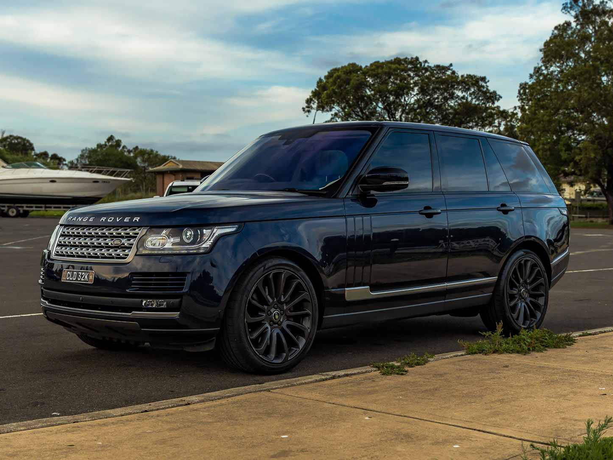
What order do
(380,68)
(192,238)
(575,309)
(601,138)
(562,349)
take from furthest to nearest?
(380,68)
(601,138)
(575,309)
(562,349)
(192,238)

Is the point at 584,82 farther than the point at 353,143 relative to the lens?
Yes

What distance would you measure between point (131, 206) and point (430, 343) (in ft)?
10.7

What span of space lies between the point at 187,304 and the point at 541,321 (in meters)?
4.23

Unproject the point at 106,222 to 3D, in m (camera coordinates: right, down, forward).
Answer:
(-1.45, -0.06, 5.37)

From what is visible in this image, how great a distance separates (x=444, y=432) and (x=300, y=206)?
236 cm

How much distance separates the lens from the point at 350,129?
6.59m

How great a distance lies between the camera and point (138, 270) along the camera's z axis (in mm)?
5089

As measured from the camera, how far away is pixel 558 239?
8.11 m

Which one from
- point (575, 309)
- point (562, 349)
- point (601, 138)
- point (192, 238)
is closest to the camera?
point (192, 238)

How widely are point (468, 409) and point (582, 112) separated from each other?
46.8 meters

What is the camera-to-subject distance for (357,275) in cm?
595

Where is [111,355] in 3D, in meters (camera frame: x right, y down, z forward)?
(-1.70, 1.09, 6.43)

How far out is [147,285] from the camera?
5093 mm

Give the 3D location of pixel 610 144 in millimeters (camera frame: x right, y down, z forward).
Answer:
(18846, -5279, 45988)

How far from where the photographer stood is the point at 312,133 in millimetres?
6703

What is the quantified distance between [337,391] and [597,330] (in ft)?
12.2

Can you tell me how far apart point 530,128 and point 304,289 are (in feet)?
158

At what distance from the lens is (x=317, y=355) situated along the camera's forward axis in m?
6.45

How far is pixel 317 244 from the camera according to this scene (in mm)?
5668

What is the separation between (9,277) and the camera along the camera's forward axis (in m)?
13.4

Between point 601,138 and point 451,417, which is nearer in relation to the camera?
point 451,417

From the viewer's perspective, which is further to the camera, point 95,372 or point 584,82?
point 584,82
